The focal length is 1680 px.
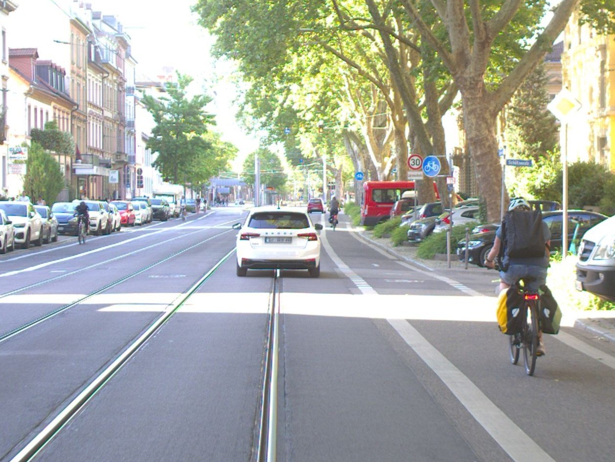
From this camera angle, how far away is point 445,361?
16.8 m

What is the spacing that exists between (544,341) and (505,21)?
32.9 meters

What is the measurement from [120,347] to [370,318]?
5501mm

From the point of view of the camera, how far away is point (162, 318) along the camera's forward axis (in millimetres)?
21887

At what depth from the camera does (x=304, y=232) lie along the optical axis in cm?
3326

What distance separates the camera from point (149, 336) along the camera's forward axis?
19194 millimetres

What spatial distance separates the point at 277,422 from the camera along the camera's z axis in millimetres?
12080

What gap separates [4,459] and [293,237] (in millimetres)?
23287

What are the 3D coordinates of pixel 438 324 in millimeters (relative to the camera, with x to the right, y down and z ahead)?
(1696, 1202, 21820)

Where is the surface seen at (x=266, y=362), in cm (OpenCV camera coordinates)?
(-39, 126, 1615)

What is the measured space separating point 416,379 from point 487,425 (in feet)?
9.72

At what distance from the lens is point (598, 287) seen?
20.8 metres

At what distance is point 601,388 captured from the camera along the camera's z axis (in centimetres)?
1484

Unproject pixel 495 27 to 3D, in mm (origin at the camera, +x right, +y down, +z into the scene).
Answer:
(5230, -5633, 46709)

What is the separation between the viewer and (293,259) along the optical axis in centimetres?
3317

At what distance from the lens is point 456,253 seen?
47.3m

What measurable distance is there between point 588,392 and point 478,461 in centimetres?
435

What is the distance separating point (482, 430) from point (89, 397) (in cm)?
325
